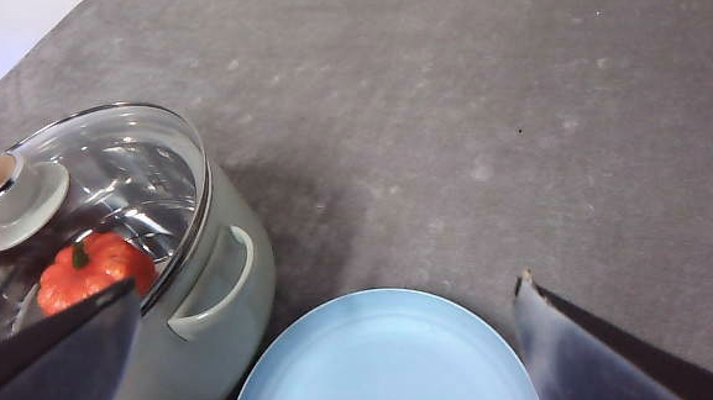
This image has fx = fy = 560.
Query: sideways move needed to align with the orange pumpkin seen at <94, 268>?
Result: left 16.1 cm
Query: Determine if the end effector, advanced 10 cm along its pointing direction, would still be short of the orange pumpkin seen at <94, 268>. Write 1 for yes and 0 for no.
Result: 1
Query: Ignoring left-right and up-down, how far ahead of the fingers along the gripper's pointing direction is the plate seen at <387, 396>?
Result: roughly 18.5 cm
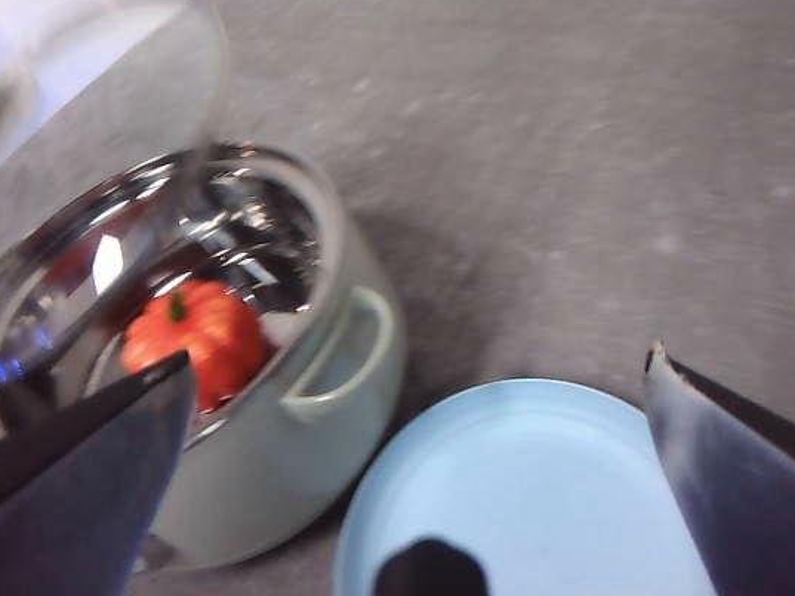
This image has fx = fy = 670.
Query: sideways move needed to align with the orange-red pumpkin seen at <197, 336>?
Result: left 12.5 cm
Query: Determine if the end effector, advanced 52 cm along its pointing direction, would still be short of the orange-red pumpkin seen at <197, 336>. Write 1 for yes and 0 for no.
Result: 0
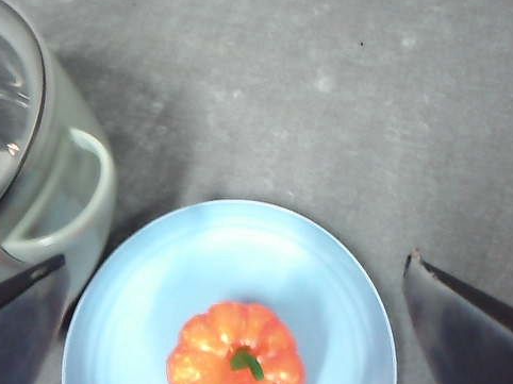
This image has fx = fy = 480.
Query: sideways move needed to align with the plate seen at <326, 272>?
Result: right 6.1 cm
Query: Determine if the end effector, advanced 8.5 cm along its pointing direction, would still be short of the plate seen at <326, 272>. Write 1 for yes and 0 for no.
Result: 1
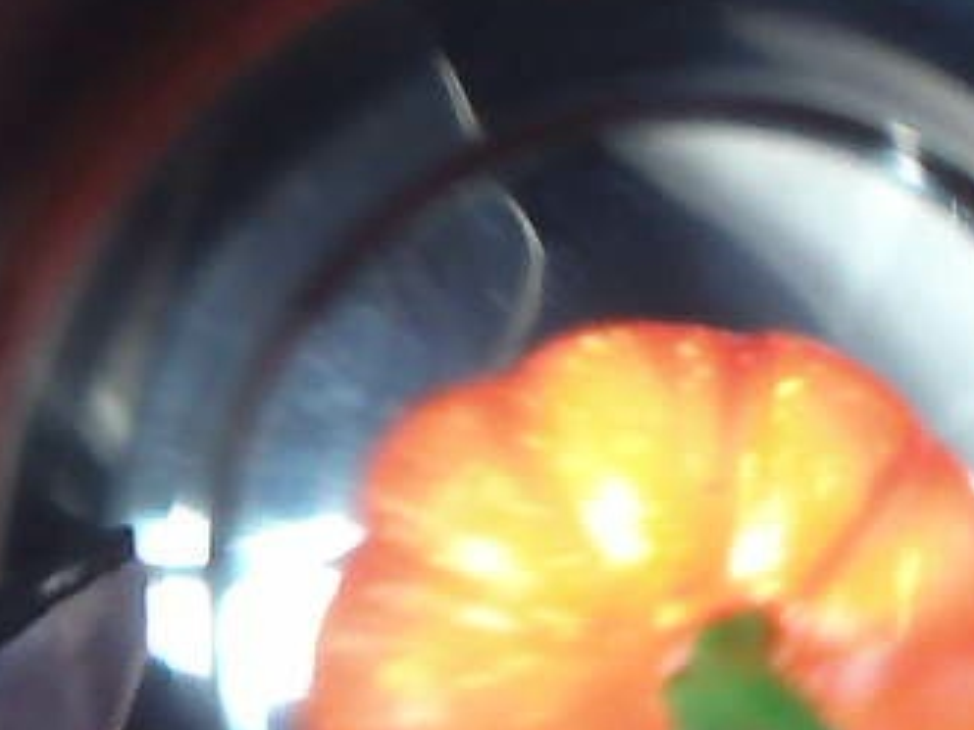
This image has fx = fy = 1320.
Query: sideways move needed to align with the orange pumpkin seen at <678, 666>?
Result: right 0.5 cm
